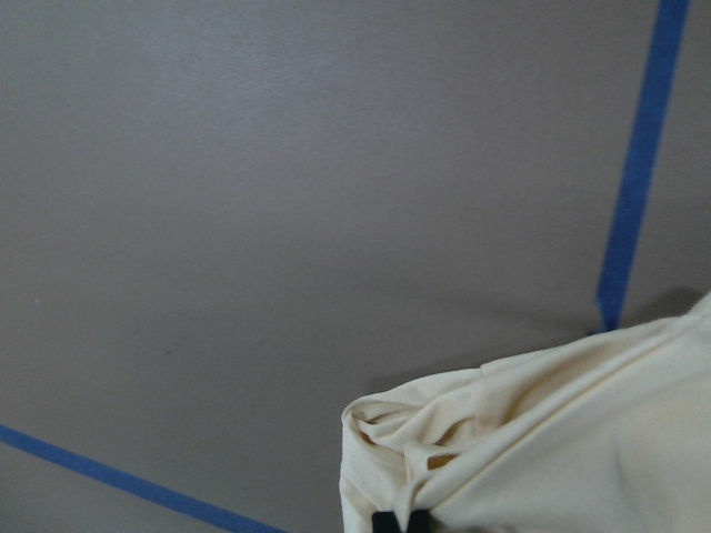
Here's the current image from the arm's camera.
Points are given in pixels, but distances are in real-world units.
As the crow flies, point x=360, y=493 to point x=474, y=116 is 16 centimeters.
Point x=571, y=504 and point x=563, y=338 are 6 centimeters apart.
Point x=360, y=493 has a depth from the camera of 21 centimeters.
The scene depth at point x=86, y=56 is 26 centimeters.
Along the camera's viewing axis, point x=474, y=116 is 20 centimeters out.
